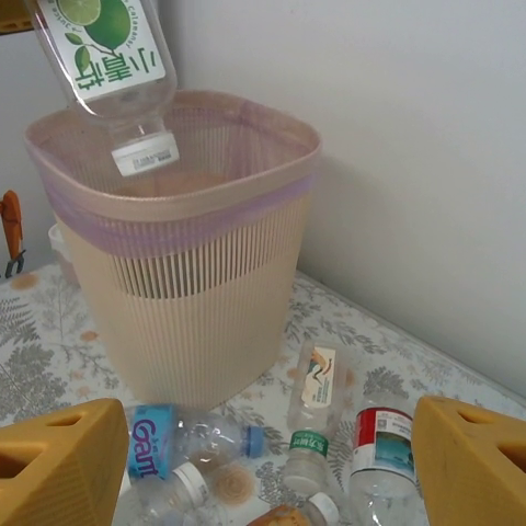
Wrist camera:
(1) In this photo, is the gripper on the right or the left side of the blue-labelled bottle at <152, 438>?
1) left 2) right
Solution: 2
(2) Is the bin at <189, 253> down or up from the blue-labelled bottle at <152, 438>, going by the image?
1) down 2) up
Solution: 2
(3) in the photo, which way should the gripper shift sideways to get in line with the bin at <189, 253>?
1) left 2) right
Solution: 1
